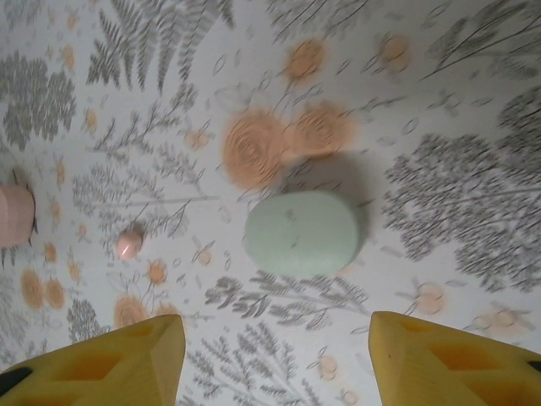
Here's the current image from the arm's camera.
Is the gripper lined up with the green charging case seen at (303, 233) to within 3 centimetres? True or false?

True.

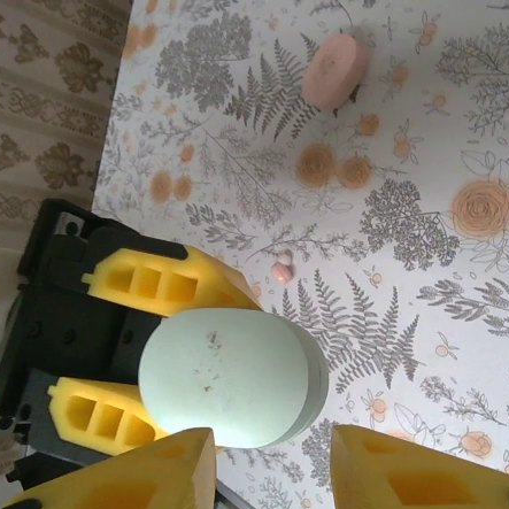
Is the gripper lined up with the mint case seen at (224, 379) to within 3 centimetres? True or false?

True.

